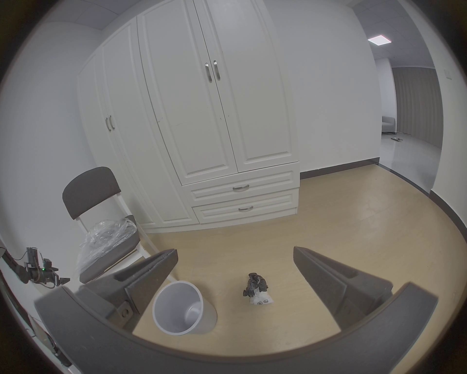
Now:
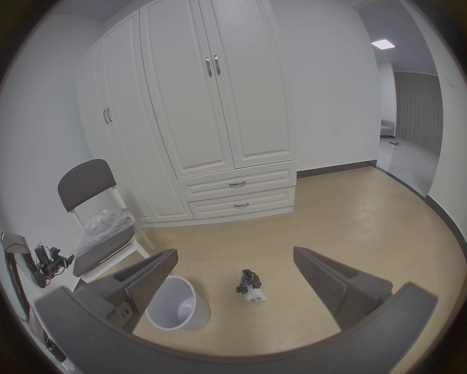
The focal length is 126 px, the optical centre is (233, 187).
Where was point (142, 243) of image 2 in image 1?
[148, 249]
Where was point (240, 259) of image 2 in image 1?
[246, 262]
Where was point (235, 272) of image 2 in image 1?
[241, 276]
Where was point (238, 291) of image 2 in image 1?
[244, 294]
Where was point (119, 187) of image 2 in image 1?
[123, 194]
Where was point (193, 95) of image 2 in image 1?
[194, 101]
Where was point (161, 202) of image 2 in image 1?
[166, 207]
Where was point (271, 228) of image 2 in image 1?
[276, 231]
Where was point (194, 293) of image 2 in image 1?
[201, 298]
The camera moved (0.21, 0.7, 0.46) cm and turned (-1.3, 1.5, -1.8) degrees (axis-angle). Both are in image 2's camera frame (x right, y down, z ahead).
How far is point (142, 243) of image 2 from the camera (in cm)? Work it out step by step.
Same point in image 1: (148, 249)
Lens distortion: too large to triangulate
Estimated depth ~ 92.7 cm
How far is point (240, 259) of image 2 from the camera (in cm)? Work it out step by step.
Same point in image 1: (246, 262)
Lens distortion: too large to triangulate
Estimated depth ~ 71.1 cm
